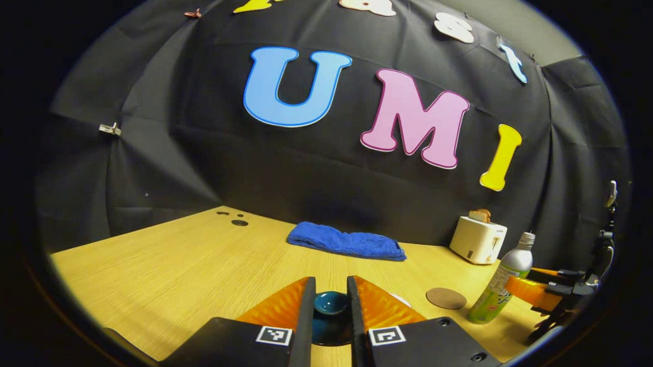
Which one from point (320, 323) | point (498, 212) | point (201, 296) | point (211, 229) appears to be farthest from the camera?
point (498, 212)

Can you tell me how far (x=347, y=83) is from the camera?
1.895 feet

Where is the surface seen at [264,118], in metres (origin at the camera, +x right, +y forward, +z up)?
(-0.196, 0.574, 0.235)

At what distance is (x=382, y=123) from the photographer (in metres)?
0.595

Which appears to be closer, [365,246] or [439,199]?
[365,246]

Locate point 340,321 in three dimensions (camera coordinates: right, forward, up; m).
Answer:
(0.008, 0.095, -0.099)

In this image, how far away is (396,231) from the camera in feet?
2.204

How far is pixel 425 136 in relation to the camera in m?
0.596

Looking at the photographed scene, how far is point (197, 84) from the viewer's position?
527 millimetres

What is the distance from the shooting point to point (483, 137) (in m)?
0.584

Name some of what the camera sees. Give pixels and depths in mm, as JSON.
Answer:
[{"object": "round knob", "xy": [330, 316], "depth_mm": 99}]

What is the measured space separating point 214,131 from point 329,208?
0.502 metres

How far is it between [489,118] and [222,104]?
1027 mm

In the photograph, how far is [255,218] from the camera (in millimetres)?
648

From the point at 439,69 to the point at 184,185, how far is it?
1094 millimetres

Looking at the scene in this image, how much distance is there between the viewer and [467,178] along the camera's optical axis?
61.7 centimetres

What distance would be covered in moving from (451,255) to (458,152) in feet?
1.429
